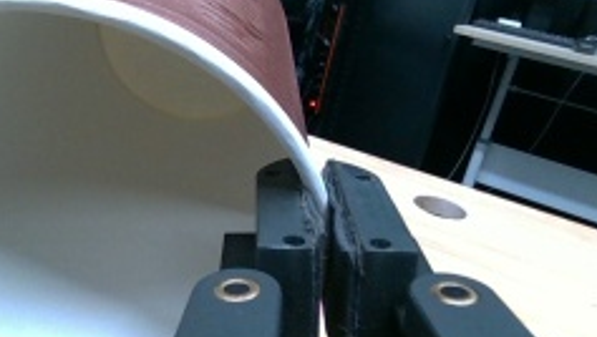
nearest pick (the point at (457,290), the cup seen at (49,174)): The point at (457,290).
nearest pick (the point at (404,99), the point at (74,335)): The point at (74,335).
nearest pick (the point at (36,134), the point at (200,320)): The point at (200,320).
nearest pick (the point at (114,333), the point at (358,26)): The point at (114,333).
